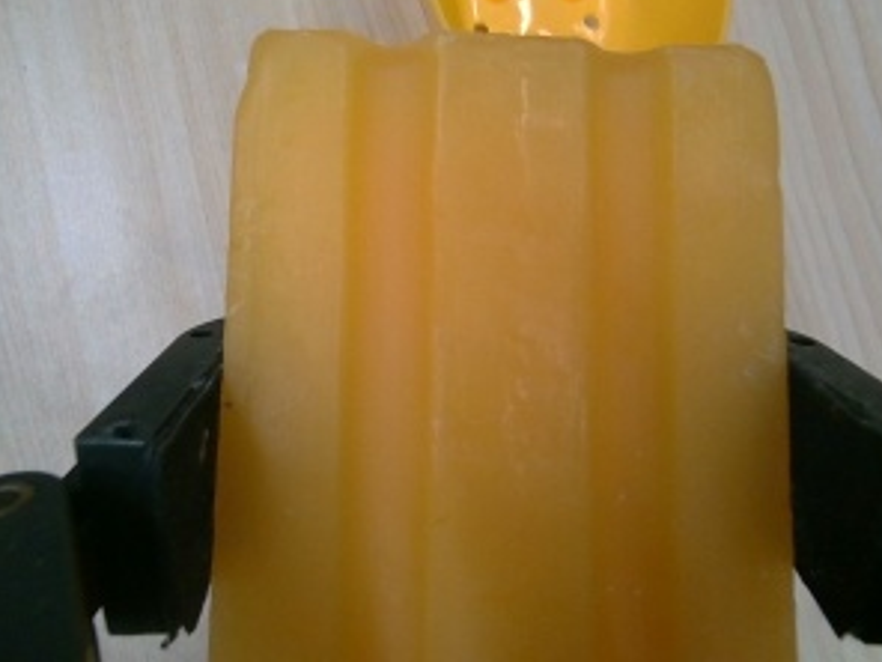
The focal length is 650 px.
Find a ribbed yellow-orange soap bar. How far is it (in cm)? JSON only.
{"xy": [502, 493], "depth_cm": 7.1}
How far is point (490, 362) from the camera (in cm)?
7.2
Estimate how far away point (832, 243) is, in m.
0.208
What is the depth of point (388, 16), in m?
0.203
